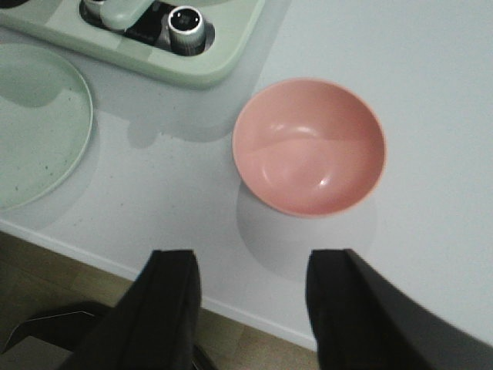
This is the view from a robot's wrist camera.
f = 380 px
Estimate the width of the pink bowl located at 309,142: is it below 10 cm?
A) Yes B) No
B
In the picture, would the green plate located at 45,95 be moved right or left to get to the silver knob?
A) left B) right
B
For the silver knob to reach the pink bowl located at 309,142, which vertical direction in the image does it need to move?
A) down B) up
A
which way does the green plate located at 45,95 need to move to get to the pink bowl located at 309,142? left or right?
A) left B) right
B
Relative to the photo, should the green plate located at 45,95 be pushed down or up so it arrives at the silver knob?
A) up B) down
A
